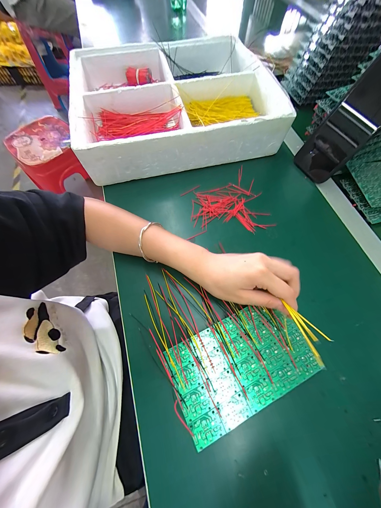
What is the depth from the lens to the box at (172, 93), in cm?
39.3
